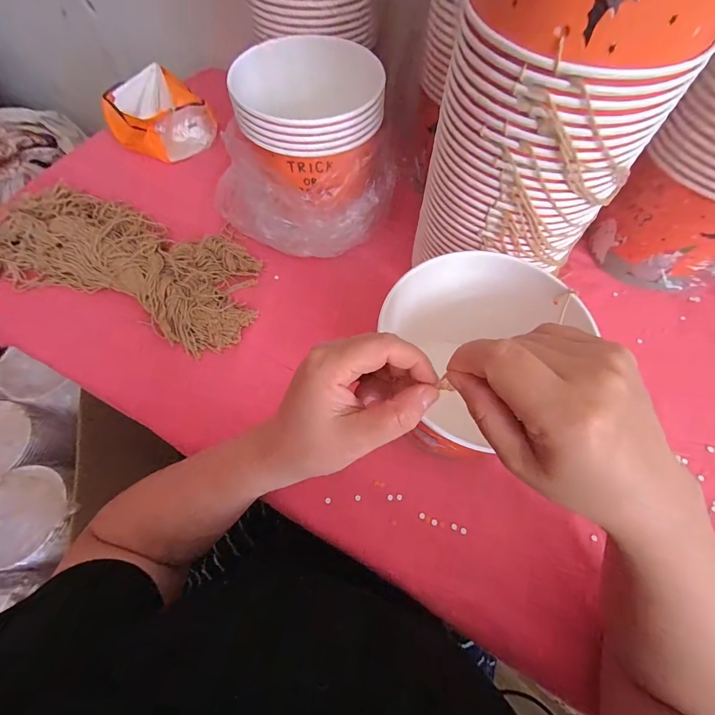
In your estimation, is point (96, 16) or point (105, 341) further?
point (96, 16)

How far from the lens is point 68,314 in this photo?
516 mm

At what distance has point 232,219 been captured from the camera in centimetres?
47.1

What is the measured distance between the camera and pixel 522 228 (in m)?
0.291

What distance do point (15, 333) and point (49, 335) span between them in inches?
1.40

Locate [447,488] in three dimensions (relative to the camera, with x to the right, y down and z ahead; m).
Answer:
(0.087, 0.125, 0.332)

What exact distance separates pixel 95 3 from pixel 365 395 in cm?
114.8

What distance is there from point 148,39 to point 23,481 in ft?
3.419

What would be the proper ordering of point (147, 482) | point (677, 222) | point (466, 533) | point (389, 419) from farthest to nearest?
point (677, 222), point (466, 533), point (147, 482), point (389, 419)

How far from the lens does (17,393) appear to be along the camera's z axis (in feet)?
2.212

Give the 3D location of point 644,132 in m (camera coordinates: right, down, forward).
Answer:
(0.201, -0.158, 0.242)

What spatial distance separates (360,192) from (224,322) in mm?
222

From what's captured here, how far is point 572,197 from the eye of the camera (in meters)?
0.264

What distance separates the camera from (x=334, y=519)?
0.326 meters

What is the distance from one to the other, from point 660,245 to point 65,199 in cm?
74.7

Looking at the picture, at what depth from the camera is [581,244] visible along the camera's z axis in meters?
0.472

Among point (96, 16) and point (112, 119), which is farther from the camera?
point (96, 16)

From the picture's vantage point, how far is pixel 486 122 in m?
0.242

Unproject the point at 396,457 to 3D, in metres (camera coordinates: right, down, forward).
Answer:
(0.038, 0.099, 0.341)

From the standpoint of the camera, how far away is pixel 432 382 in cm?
19.3

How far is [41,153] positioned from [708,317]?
138.7 centimetres

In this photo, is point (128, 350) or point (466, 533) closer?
point (466, 533)

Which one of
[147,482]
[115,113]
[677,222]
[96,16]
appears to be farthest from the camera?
[96,16]
